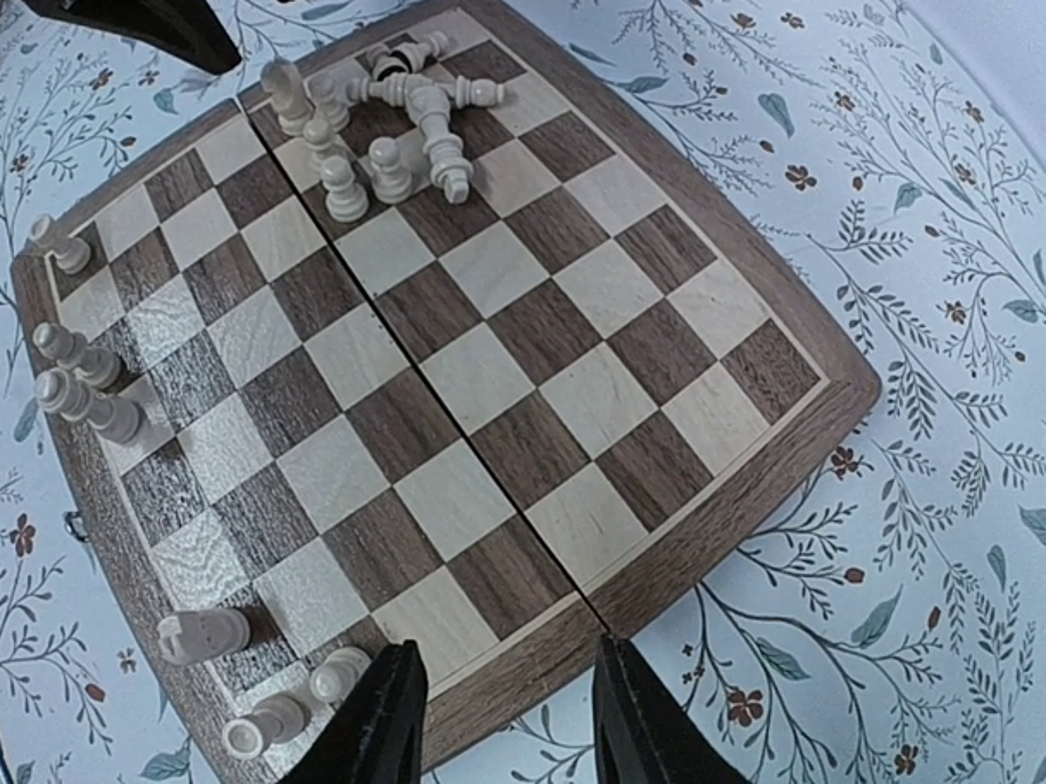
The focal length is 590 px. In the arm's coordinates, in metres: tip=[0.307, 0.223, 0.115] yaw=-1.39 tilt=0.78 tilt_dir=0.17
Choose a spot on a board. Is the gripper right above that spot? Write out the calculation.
Board: at (478, 429)
Going straight down, the gripper lands at: (503, 624)
Offset right in the image ≈ -0.008 m
Offset up in the image ≈ 0.063 m
Image right, in the arm's axes = (cos(yaw), sin(yaw)) = (cos(-1.39), sin(-1.39)) = (0.180, -0.984)
Image up, in the arm's axes = (-sin(yaw), cos(yaw)) = (0.984, 0.180)
Move = offset right * image right + offset up * image up = -0.008 * (0.180, -0.984) + 0.063 * (0.984, 0.180) = (0.061, 0.019) m
New position = tip + move = (0.307, 0.223) + (0.061, 0.019) = (0.368, 0.242) m
Length of the move = sqrt(0.061^2 + 0.019^2) = 0.064 m
Lined up (within 0.02 m)? 0.064 >= 0.02, so no
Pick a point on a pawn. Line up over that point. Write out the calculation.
Pawn: at (393, 181)
Going straight down, the gripper lands at: (503, 624)
Offset right in the image ≈ -0.038 m
Offset up in the image ≈ 0.156 m
Image right, in the arm's axes = (cos(yaw), sin(yaw)) = (cos(-1.39), sin(-1.39)) = (0.180, -0.984)
Image up, in the arm's axes = (-sin(yaw), cos(yaw)) = (0.984, 0.180)
Move = offset right * image right + offset up * image up = -0.038 * (0.180, -0.984) + 0.156 * (0.984, 0.180) = (0.147, 0.065) m
New position = tip + move = (0.307, 0.223) + (0.147, 0.065) = (0.454, 0.288) m
Length of the move = sqrt(0.147^2 + 0.065^2) = 0.161 m
Lined up before moving (within 0.02 m)? 0.161 >= 0.02, so no
